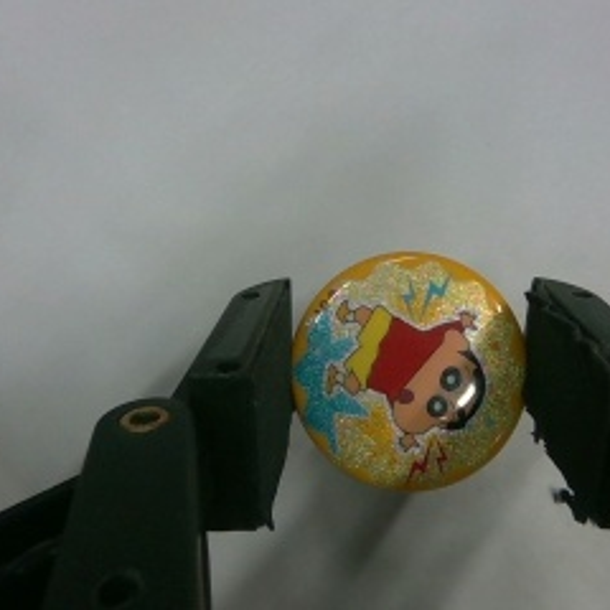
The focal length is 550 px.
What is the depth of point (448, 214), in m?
0.15
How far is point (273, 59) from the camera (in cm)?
17.1
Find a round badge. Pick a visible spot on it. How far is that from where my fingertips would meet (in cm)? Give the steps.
Where the fingertips would meet: at (408, 337), depth ≈ 11.2 cm
Round badge: at (407, 336), depth ≈ 9.0 cm
Ahead = object depth - fingertip depth = 9.0 - 11.2 = -2.2 cm
Right of the fingertips ≈ -0.2 cm
Down from the fingertips ≈ -0.1 cm
Total distance = √(ahead² + right² + down²) = √((-2.2)² + (-0.2)² + (-0.1)²) = 2.2 cm
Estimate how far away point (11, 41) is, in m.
0.17
